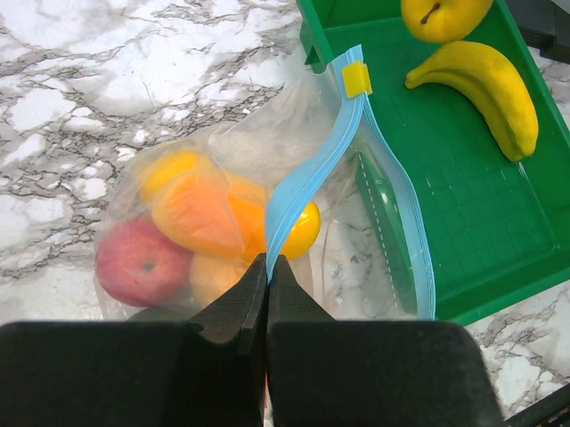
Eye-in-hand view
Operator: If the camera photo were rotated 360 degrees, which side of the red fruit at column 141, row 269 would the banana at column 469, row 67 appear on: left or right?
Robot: Right.
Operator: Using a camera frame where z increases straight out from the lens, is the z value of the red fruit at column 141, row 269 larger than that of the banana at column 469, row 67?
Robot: No.
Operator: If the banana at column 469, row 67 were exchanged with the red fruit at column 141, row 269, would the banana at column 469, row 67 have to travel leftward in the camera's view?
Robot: Yes.
